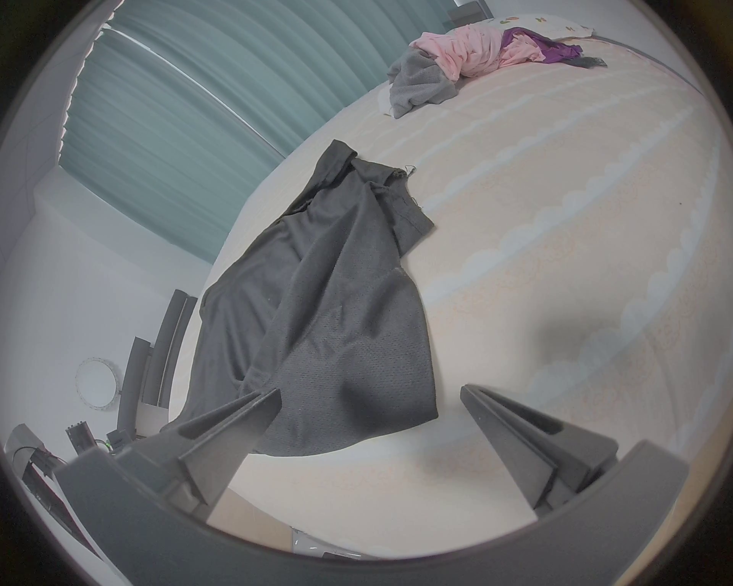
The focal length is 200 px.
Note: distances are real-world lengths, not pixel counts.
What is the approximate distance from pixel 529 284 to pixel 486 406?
0.228 feet

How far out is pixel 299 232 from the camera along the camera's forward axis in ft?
0.877

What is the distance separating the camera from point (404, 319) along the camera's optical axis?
0.122 meters

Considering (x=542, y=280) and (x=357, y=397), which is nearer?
(x=542, y=280)

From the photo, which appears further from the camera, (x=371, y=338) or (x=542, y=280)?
(x=371, y=338)

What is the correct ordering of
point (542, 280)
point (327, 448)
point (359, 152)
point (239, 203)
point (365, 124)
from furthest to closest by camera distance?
point (239, 203)
point (365, 124)
point (359, 152)
point (327, 448)
point (542, 280)

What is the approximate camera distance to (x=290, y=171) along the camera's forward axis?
62.9cm

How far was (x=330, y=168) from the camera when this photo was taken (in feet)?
0.880

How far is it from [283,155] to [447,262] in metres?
1.685

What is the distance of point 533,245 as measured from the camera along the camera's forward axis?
95 millimetres

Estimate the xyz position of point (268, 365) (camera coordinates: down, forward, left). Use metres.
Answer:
(0.070, 0.173, 0.095)

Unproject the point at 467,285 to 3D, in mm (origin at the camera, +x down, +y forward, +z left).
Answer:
(-4, 111, -61)

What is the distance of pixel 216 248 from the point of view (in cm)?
192.0

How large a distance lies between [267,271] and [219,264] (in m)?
0.612

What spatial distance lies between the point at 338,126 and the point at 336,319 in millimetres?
759

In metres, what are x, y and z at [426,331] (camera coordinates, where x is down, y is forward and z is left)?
(0.023, 0.113, -0.036)

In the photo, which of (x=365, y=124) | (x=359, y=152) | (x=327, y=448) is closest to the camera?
(x=327, y=448)

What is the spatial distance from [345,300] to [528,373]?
0.127 m

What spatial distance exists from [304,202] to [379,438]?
333 millimetres

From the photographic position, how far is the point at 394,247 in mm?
154

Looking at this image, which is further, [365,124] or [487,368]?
[365,124]

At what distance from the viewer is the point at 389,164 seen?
0.225m

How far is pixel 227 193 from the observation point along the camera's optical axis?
4.702 ft
